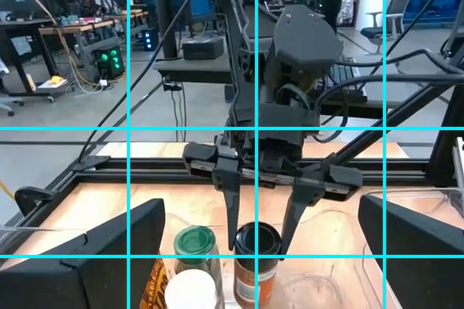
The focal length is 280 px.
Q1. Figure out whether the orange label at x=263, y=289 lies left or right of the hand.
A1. right

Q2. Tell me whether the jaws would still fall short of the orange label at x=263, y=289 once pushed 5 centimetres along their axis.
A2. Yes

